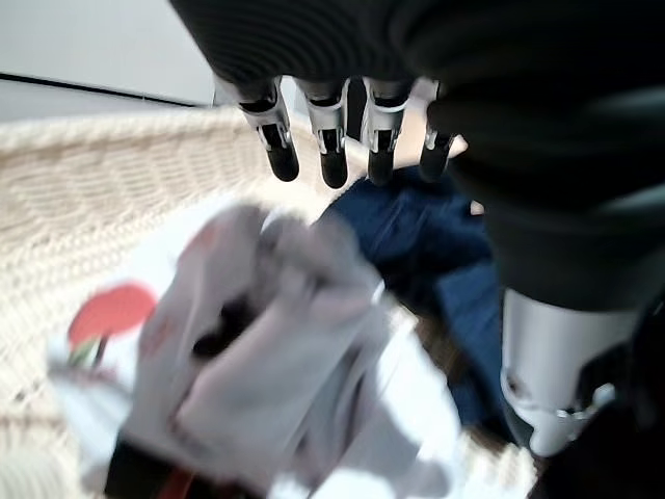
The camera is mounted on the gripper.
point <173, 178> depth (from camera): 0.26 m
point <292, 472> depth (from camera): 0.14 m
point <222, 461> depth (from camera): 0.14 m
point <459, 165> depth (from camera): 0.06 m
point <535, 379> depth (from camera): 0.08 m
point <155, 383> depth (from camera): 0.15 m
